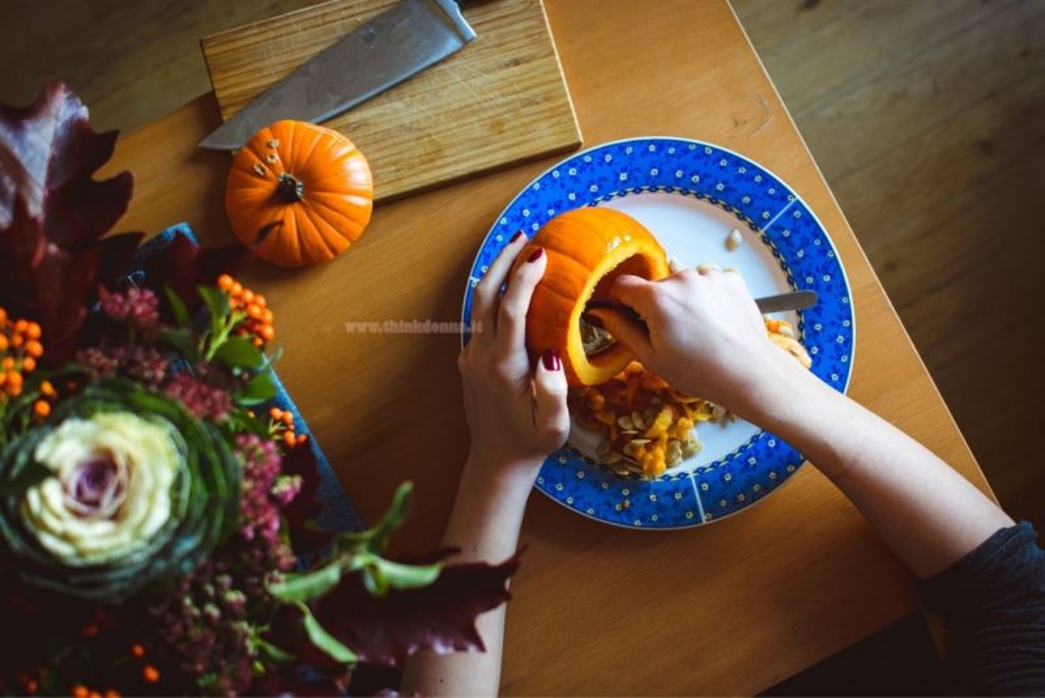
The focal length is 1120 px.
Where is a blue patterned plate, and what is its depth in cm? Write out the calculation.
Pixel: (694, 237)
Opposite edges: (686, 143), (698, 523)
Size in the image = √((698 − 686)² + (523 − 143)²) = 380 px
Real size ≈ 27.3 cm
Depth = focal length × real size / size in the image = 1120 × 27.3 / 380 = 80.5 cm
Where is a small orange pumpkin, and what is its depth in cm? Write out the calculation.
Pixel: (583, 281)
Opposite edges: (567, 381), (608, 208)
Size in the image = √((608 − 567)² + (381 − 208)²) = 178 px
Real size ≈ 11.5 cm
Depth = focal length × real size / size in the image = 1120 × 11.5 / 178 = 72.4 cm
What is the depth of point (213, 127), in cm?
83.6
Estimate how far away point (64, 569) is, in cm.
47.0
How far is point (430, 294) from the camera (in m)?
0.823
